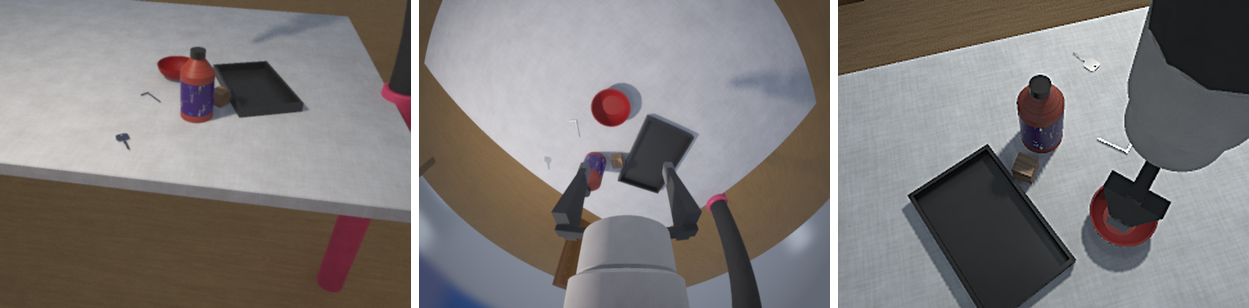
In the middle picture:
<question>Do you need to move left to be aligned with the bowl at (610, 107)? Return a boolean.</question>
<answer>True</answer>
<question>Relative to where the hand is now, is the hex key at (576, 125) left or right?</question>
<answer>For the hex key at (576, 125), it's left.</answer>
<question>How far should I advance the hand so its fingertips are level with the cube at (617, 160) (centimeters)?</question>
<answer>24.0 centimeters or so.</answer>
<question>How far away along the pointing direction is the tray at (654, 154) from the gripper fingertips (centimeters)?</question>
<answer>26.3 centimeters more.</answer>
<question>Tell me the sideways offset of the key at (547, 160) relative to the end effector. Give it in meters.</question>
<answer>Should be 0.258 meters left.</answer>
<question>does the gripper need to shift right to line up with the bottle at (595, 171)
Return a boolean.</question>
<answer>False</answer>
